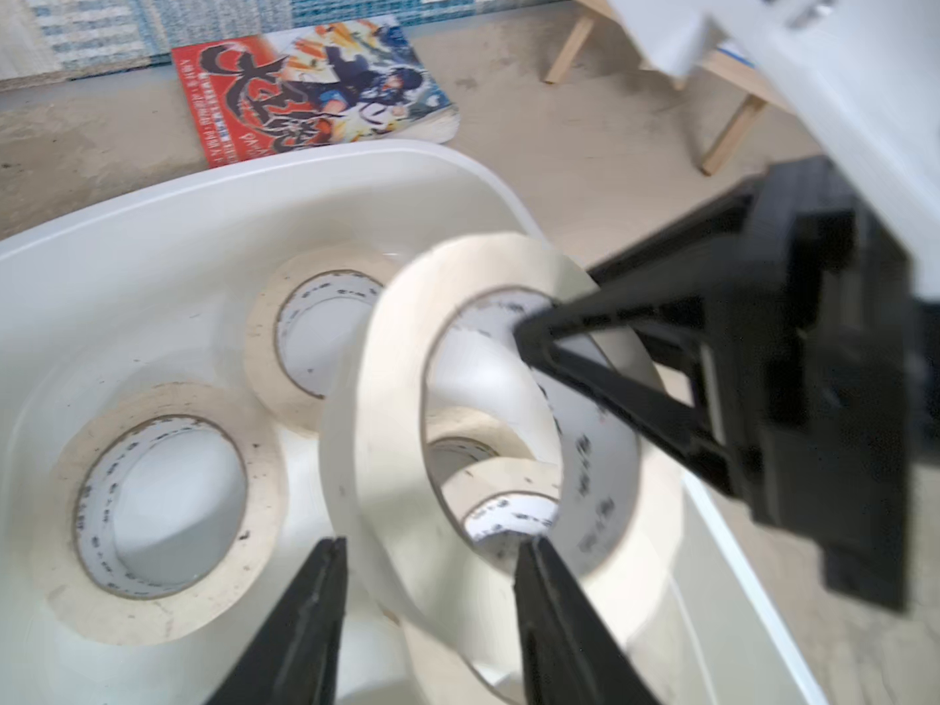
Query: Suppose the picture were reflected as in a mirror. Where would the gripper sit relative to the roll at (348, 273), left or right?
Result: Left
Query: A caption banner slides in from one edge of the photo. From which edge, bottom or top, must it come to cover the roll before the red comic book?
Result: Bottom
Query: Measuring distance in pixels from the image's bottom edge, which of the red comic book or the roll is farther?
Result: The red comic book
Query: Laying a cloth over one half of the frame, right or left, which half leaves the red comic book covered?
Result: Left
Query: In the picture, is moving to the red comic book from the centre a move away from or towards the right edge?
Result: Away from
